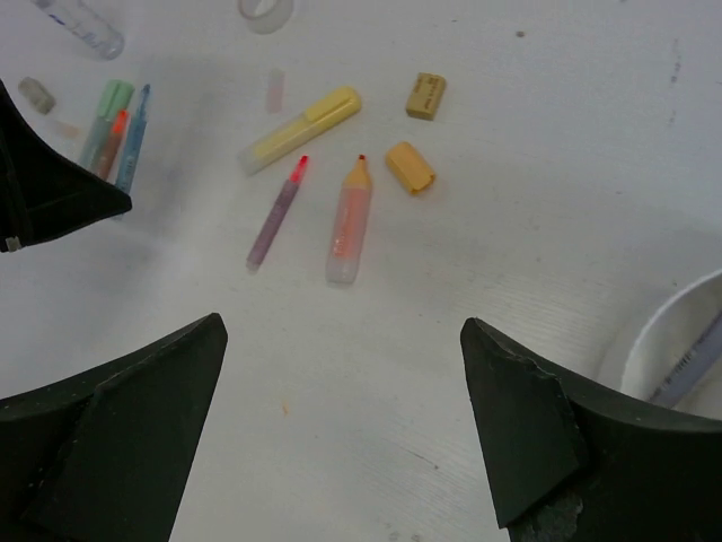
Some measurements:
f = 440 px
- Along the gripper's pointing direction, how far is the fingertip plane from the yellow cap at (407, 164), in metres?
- 0.194 metres
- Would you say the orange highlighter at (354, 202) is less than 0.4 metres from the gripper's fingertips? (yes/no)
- yes
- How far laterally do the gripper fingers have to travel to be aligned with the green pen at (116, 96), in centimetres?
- left 25.0 centimetres
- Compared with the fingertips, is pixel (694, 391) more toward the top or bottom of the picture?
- bottom
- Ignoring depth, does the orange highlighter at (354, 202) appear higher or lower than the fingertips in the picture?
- higher
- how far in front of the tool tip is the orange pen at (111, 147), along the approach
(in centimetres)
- 30.4 centimetres
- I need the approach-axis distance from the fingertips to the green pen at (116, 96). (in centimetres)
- 34.8 centimetres
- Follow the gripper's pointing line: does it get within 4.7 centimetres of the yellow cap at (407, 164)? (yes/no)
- no
